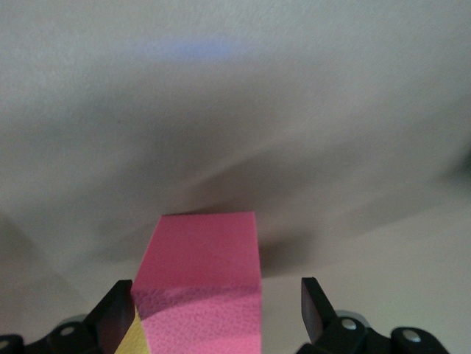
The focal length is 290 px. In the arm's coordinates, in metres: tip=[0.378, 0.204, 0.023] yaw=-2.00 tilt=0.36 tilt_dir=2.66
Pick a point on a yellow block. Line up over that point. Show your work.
Yellow block: at (136, 335)
Spot straight below the gripper: (218, 282)
Error right in the image ≈ -0.055 m
Error up in the image ≈ -0.047 m
Image right, in the arm's axes = (cos(yaw), sin(yaw)) = (cos(-2.00), sin(-2.00)) = (-0.416, -0.909)
Image up, in the arm's axes = (-sin(yaw), cos(yaw)) = (0.909, -0.416)
Move = error right × image right + error up × image up = -0.055 × (-0.416, -0.909) + (-0.047) × (0.909, -0.416) = (-0.020, 0.070) m
Target = tip + move = (0.378, 0.204) + (-0.020, 0.070) = (0.358, 0.274) m
Length of the move = √((-0.020)² + 0.070²) = 0.073 m
Already lined up (within 0.02 m)? 0.073 ≥ 0.02, so no
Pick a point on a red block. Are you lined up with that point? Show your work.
Red block: at (202, 266)
Spot straight below the gripper: (218, 282)
Error right in the image ≈ -0.006 m
Error up in the image ≈ 0.027 m
Image right, in the arm's axes = (cos(yaw), sin(yaw)) = (cos(-2.00), sin(-2.00)) = (-0.416, -0.909)
Image up, in the arm's axes = (-sin(yaw), cos(yaw)) = (0.909, -0.416)
Move = error right × image right + error up × image up = -0.006 × (-0.416, -0.909) + 0.027 × (0.909, -0.416) = (0.027, -0.006) m
Target = tip + move = (0.378, 0.204) + (0.027, -0.006) = (0.405, 0.198) m
Length of the move = √(0.027² + (-0.006)²) = 0.028 m
Lined up (within 0.02 m)? 0.028 ≥ 0.02, so no
